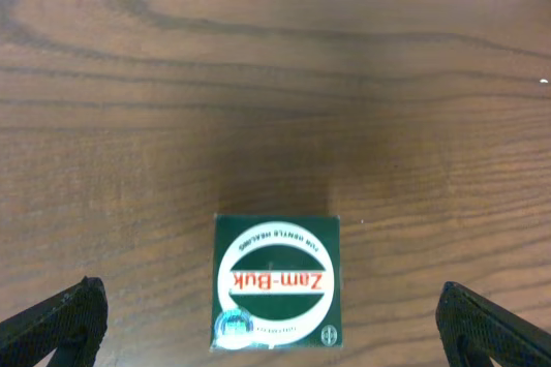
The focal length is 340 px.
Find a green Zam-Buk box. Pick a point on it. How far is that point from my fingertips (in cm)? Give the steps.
Where the fingertips would meet: at (270, 307), depth ≈ 9.5 cm
Green Zam-Buk box: at (277, 257), depth ≈ 16.0 cm
Forward = object depth − fingertip depth = 16.0 − 9.5 = 6.5 cm
Right of the fingertips ≈ 0.3 cm
Down from the fingertips ≈ 0.0 cm
Total distance = √(forward² + right² + down²) = √(6.5² + 0.3² + 0.0²) = 6.5 cm
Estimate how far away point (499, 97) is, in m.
0.224
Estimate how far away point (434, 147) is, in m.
0.211
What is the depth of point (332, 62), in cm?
21.4
